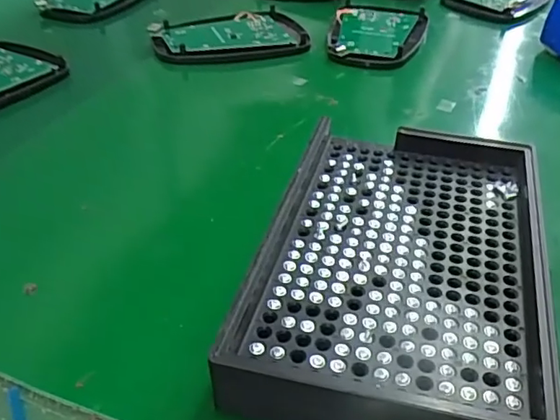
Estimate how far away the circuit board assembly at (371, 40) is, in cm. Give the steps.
Edges: (327, 34), (423, 40)
Physical size ~ 6.4 cm
Size in pixels = sqrt((423 - 327)**2 + (40 - 34)**2) = 96 px
Focal length ~ 550 px
Depth = focal length * physical size / size in pixels = 550 * 6.4 / 96 = 36.7 cm
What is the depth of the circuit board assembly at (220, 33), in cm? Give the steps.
Edges: (153, 50), (306, 31)
Physical size ~ 10.0 cm
Size in pixels = sqrt((306 - 153)**2 + (50 - 31)**2) = 154 px
Depth = focal length * physical size / size in pixels = 550 * 10.0 / 154 = 35.7 cm
